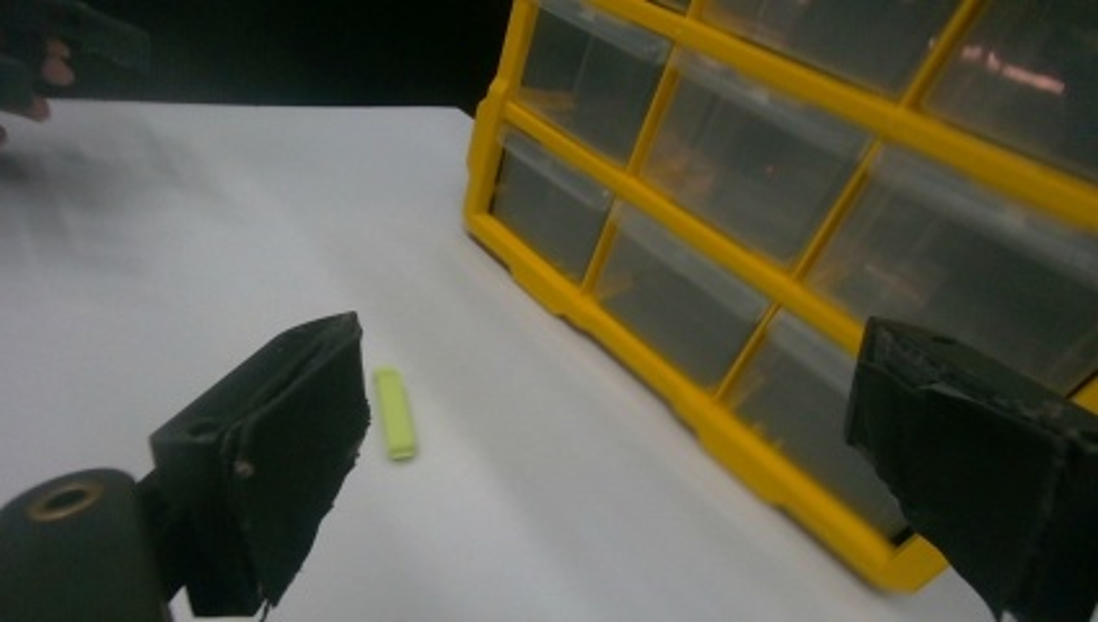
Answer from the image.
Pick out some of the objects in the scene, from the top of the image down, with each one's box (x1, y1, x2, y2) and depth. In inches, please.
- yellow storage drawer cabinet: [466, 0, 1098, 591]; 12.6 in
- light green block: [373, 368, 417, 461]; 12.0 in

